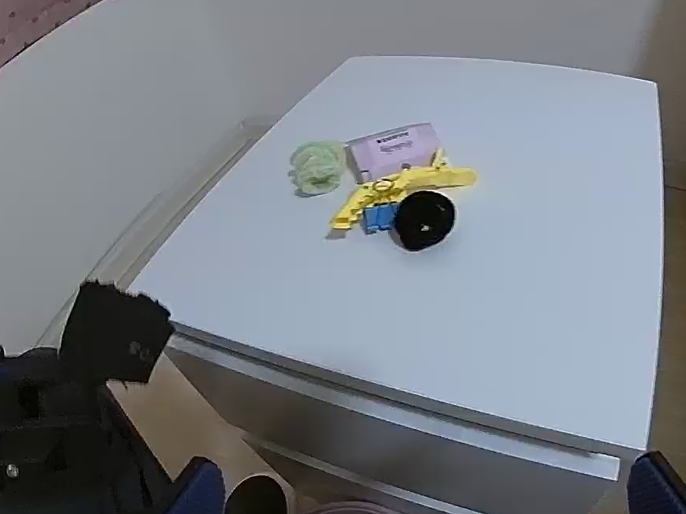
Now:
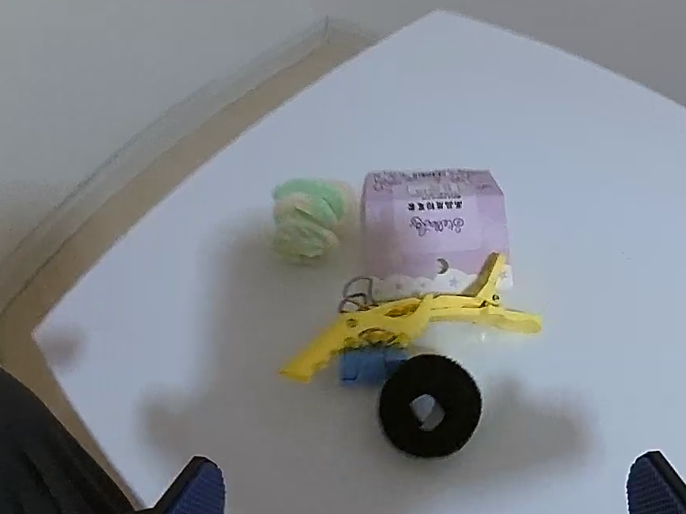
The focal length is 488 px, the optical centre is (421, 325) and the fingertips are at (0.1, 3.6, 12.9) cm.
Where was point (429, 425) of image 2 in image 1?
[426, 229]
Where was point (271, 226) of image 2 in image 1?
[288, 183]
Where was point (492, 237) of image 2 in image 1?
[430, 145]
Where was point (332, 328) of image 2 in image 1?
[356, 192]
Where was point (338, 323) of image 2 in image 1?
[358, 190]
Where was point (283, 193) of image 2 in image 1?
[298, 152]
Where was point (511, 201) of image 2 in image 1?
[438, 129]
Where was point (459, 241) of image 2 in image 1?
[412, 151]
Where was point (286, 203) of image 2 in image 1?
[303, 155]
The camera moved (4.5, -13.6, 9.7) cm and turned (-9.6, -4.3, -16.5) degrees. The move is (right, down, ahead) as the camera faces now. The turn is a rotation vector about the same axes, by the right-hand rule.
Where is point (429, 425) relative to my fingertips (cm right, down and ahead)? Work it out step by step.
Match in image 1: (426, 229)
Lens distortion: small
With the camera's turn undone = (426, 229) rotated by (9.6, 4.3, 16.5) degrees = (504, 152)
Shift in y = 152 - 425 = -273 px
Pixels from centre = 152 - 325 = -173 px
Depth = (focal length * move down - pixels from centre * move ahead) / shift = (488 * (-13.6) - (-173) * 9.7) / (-273) = (-6636.8 - (-1678.1)) / (-273) = -4958.7 / (-273) = 18.2 cm
Right of the camera = (x - centre x) * depth / focal length = (429 - 421) * 18.2 / 488 = 0.3 cm
Down from the camera = (y - centre y) * depth / focal length = (425 - 325) * 18.2 / 488 = 3.7 cm
Offset = (right, down, depth) - fingertips = (0.3, 3.7, 18.2) - (0.1, 3.6, 12.9) = (0.2, 0.1, 5.3) cm
Between the fingers? no
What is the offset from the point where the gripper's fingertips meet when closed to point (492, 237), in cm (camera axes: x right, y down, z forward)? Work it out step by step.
Match in image 1: (430, 145)
Lens distortion: too large to triangulate
Estimated depth: about 21.3 cm
Right of the camera = (x - centre x) * depth / focal length = (492 - 421) * 21.3 / 488 = 3.1 cm
Down from the camera = (y - centre y) * depth / focal length = (237 - 325) * 21.3 / 488 = -3.8 cm
Offset = (right, down, depth) - fingertips = (3.1, -3.8, 21.3) - (0.1, 3.6, 12.9) = (3.0, -7.4, 8.4) cm
Between the fingers? no
